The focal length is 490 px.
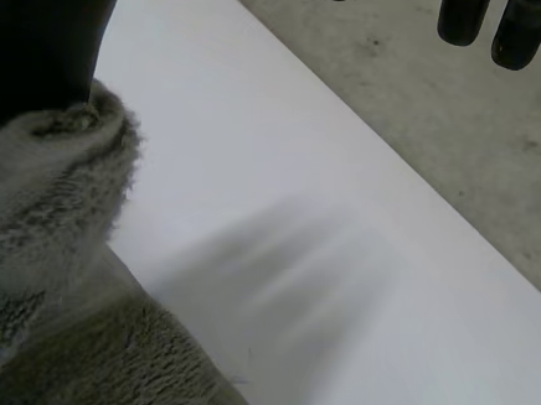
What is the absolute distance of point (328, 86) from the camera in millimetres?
581

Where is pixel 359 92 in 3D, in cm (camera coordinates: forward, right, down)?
(56.4, 10.5, -13.0)

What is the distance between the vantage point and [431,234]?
45.7 cm

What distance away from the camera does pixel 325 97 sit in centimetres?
55.0

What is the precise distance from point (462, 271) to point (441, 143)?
159 mm

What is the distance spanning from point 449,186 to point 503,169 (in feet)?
0.20

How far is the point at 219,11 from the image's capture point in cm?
55.0

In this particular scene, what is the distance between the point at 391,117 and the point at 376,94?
31 mm

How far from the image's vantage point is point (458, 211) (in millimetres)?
536

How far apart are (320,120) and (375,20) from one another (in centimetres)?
13.7

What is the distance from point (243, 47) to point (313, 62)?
0.329ft

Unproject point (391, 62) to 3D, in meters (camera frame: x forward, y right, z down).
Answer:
(0.533, 0.137, -0.158)

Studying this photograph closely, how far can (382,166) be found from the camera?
20.25 inches

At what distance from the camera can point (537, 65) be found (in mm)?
454

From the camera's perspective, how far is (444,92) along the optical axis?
1.674ft

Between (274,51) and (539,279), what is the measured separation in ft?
1.27

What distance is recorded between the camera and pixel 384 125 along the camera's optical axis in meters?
0.56

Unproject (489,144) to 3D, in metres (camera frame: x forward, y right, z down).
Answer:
(0.499, 0.233, -0.062)
